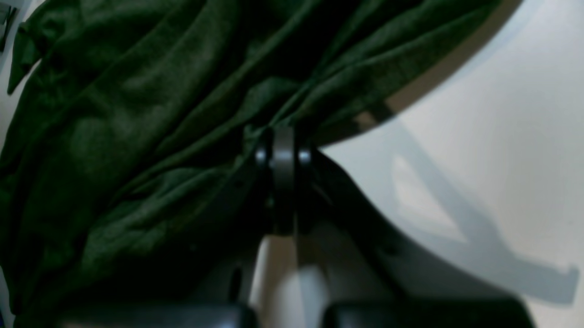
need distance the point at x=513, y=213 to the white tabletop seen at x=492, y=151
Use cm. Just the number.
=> 2.4
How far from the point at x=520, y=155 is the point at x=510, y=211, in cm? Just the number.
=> 2.1
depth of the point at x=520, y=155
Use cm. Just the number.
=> 9.1
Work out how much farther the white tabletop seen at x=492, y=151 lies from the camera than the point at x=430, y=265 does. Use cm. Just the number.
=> 4.2
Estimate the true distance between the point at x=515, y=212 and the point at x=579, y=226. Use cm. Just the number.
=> 1.8
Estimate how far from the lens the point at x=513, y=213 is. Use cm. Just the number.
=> 9.1
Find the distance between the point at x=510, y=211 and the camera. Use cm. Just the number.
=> 9.1
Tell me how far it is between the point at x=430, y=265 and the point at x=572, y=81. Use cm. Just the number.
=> 9.2
